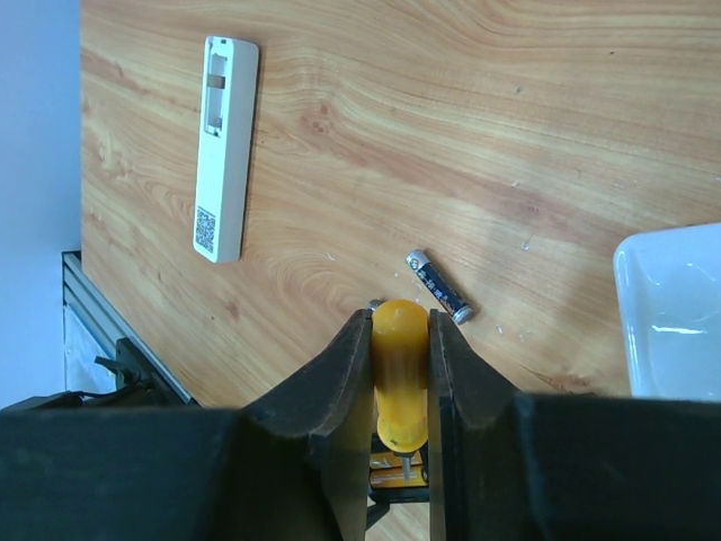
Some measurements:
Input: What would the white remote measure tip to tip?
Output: about 5.8 inches
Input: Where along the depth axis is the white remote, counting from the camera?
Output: about 11.9 inches
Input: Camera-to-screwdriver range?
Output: about 5.0 inches
